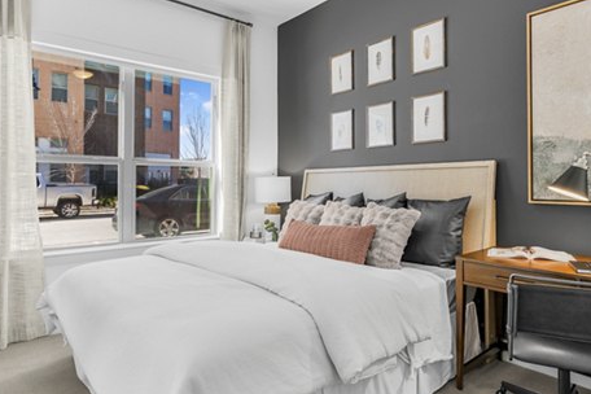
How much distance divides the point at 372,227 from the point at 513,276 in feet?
2.93

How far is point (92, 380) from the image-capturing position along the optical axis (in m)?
1.78

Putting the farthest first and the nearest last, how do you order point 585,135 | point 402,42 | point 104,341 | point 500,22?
point 402,42 > point 500,22 > point 585,135 > point 104,341

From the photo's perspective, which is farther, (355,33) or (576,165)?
(355,33)

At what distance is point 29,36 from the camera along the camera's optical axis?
10.9ft

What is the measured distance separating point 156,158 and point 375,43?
7.78ft

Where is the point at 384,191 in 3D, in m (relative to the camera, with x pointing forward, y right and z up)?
(3.46, 0.76, 0.05)

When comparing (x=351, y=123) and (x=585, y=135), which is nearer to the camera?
(x=585, y=135)

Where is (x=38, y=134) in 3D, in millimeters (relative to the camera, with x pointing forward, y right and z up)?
(3589, -2115, 524)

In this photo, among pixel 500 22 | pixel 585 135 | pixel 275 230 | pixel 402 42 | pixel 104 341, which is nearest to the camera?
pixel 104 341

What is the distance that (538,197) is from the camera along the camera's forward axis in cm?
251

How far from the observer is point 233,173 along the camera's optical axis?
4.41 metres

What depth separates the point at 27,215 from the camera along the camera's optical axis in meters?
3.34

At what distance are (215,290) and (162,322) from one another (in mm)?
369

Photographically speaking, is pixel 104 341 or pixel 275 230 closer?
pixel 104 341

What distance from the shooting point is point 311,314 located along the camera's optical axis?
1.76 meters

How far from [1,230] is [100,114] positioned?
4.11 feet

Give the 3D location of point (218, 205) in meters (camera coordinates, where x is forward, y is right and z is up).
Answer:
(4.48, -0.81, -0.09)

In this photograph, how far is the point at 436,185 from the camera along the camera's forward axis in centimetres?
305

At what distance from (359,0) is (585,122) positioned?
2.34m

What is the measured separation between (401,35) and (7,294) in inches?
144

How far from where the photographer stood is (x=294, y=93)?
15.2 ft

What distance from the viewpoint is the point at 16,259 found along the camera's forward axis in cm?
331
